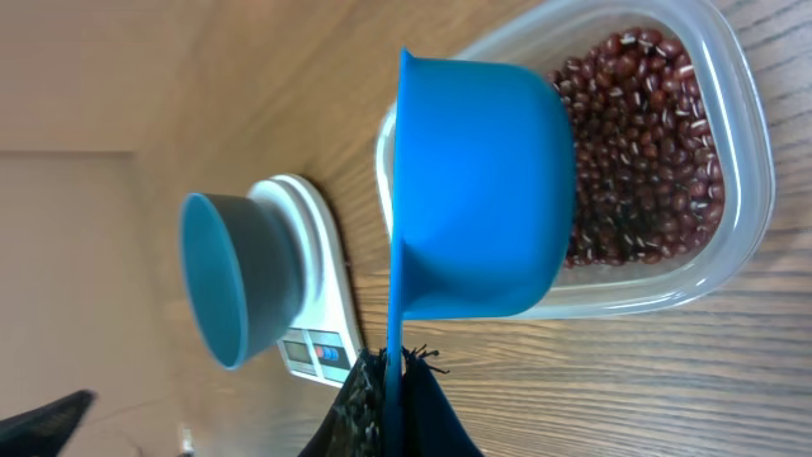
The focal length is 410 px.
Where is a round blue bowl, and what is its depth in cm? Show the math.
Position in the image: (241, 262)
Endpoints: (218, 196), (264, 347)
Size in the image = √((264 − 218)² + (347 − 196)²) = 158 px
Actual size ≈ 13.7 cm
Distance = focal length × actual size ÷ size in the image = 410 × 13.7 ÷ 158 = 35.6 cm
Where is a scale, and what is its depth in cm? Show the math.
Position in the image: (320, 343)
Endpoints: (283, 175), (328, 383)
Size in the image = √((328 − 283)² + (383 − 175)²) = 213 px
Actual size ≈ 21.7 cm
Distance = focal length × actual size ÷ size in the image = 410 × 21.7 ÷ 213 = 41.8 cm
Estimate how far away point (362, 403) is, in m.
0.068
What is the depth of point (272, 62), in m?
0.447
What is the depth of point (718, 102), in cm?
11.9
